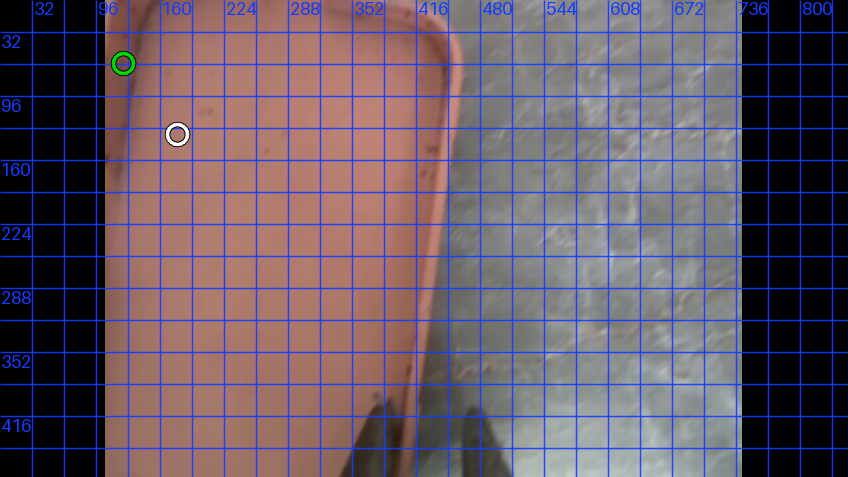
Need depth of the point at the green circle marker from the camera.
9.2 cm.
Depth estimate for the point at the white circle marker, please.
9.6 cm.
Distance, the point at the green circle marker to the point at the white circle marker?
1.9 cm.
